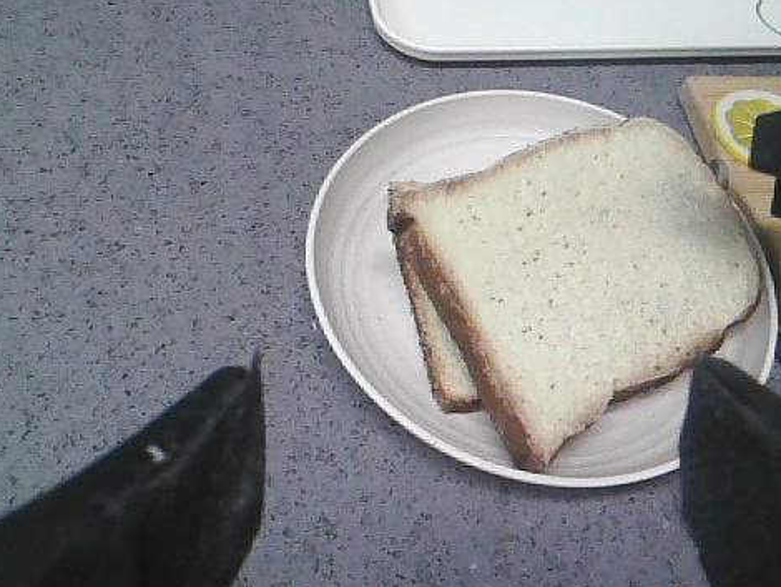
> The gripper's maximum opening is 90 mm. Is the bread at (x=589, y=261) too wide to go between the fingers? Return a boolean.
true
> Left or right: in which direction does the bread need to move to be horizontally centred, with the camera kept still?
left
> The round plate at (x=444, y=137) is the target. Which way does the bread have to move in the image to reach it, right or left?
left
